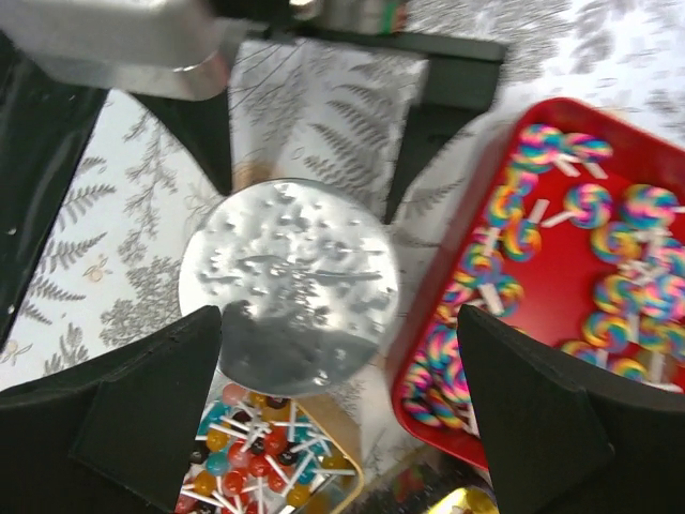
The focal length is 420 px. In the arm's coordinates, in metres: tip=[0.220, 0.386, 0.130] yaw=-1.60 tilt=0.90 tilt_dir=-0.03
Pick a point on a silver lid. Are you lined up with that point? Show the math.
Silver lid: at (295, 262)
Going straight down, the gripper lands at: (339, 312)
Error right in the picture ≈ -0.017 m
Error up in the picture ≈ 0.019 m
Picture right, in the arm's axes = (cos(yaw), sin(yaw)) = (cos(-1.60), sin(-1.60)) = (-0.029, -1.000)
Picture up, in the arm's axes = (-sin(yaw), cos(yaw)) = (1.000, -0.029)
Move = error right × picture right + error up × picture up = -0.017 × (-0.029, -1.000) + 0.019 × (1.000, -0.029) = (0.019, 0.016) m
Goal = tip + move = (0.220, 0.386) + (0.019, 0.016) = (0.239, 0.402) m
Distance to move = √(0.019² + 0.016²) = 0.025 m
Lined up (within 0.02 m)? 0.025 ≥ 0.02, so no
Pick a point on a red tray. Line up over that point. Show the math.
Red tray: at (558, 304)
Going straight down, the gripper lands at: (339, 312)
Error right in the picture ≈ 0.132 m
Error up in the picture ≈ -0.004 m
Picture right, in the arm's axes = (cos(yaw), sin(yaw)) = (cos(-1.60), sin(-1.60)) = (-0.029, -1.000)
Picture up, in the arm's axes = (-sin(yaw), cos(yaw)) = (1.000, -0.029)
Move = error right × picture right + error up × picture up = 0.132 × (-0.029, -1.000) + (-0.004) × (1.000, -0.029) = (-0.008, -0.132) m
Goal = tip + move = (0.220, 0.386) + (-0.008, -0.132) = (0.212, 0.254) m
Distance to move = √((-0.008)² + (-0.132)²) = 0.132 m
Already lined up (within 0.02 m)? 0.132 ≥ 0.02, so no
